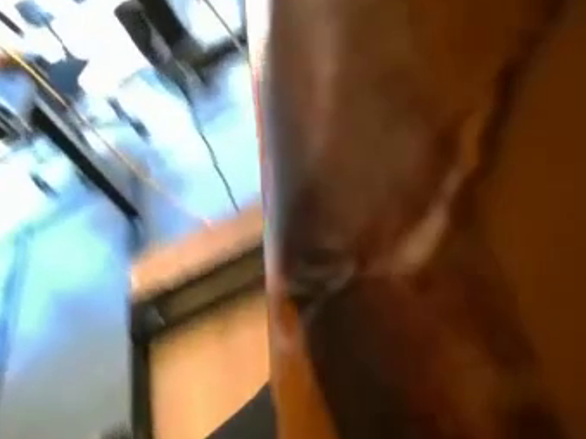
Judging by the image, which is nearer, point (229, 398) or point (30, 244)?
point (229, 398)

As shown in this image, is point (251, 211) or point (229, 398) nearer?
point (229, 398)

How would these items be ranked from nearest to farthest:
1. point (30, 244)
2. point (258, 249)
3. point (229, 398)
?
point (229, 398)
point (258, 249)
point (30, 244)

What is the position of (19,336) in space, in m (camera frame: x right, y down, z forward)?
(-1.196, 0.512, 2.450)

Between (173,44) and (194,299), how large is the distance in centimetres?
49.4

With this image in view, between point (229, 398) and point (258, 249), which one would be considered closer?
point (229, 398)

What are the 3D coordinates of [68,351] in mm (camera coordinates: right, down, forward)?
(-898, 530, 2235)

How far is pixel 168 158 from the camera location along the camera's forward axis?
9.211 ft

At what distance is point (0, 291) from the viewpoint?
276.2cm

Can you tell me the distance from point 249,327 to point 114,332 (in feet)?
5.340

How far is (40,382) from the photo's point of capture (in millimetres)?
2182

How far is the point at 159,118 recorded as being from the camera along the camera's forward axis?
312.5cm

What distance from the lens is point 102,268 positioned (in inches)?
97.88

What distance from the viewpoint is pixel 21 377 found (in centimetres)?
225.4

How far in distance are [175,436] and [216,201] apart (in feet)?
5.790

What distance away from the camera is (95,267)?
252.4 cm

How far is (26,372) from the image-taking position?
2260 millimetres

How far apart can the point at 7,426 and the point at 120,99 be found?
2081 millimetres

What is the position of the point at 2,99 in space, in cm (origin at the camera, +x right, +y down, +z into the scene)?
(-99.1, -41.0, 192.7)

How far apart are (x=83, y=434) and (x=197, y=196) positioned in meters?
1.058

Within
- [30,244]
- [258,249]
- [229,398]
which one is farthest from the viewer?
[30,244]

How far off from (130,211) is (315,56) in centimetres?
261.2

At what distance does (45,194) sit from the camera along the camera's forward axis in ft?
10.570
